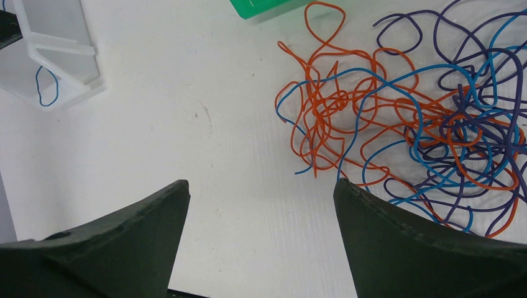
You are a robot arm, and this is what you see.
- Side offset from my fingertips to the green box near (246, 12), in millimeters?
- 10 mm left
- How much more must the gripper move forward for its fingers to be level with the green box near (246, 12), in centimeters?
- 15.2 cm
